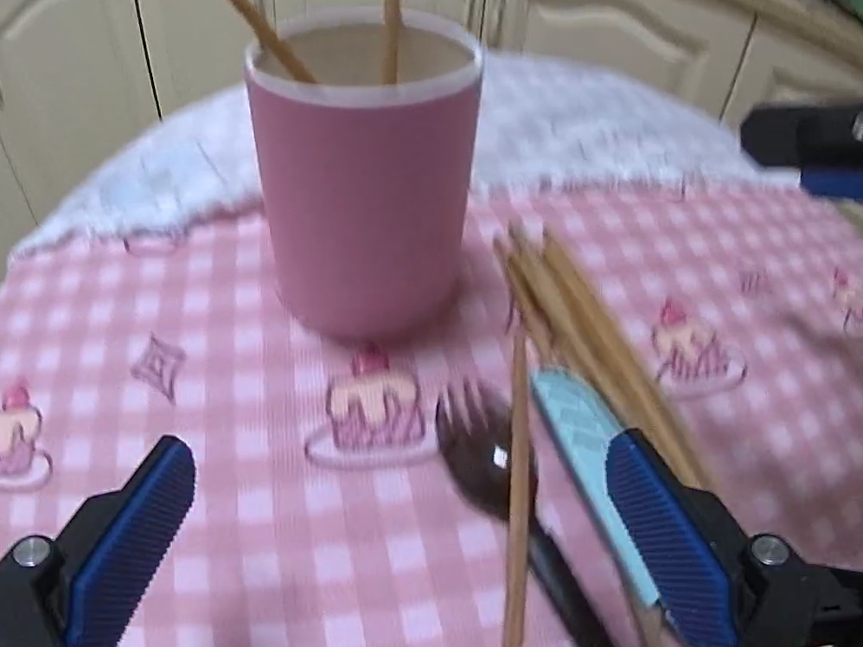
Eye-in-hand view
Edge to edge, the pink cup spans 7 centimetres.
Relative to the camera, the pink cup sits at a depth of 16 centimetres.
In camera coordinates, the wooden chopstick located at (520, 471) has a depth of 18 centimetres.
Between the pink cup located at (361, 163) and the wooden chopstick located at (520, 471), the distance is 12 centimetres.
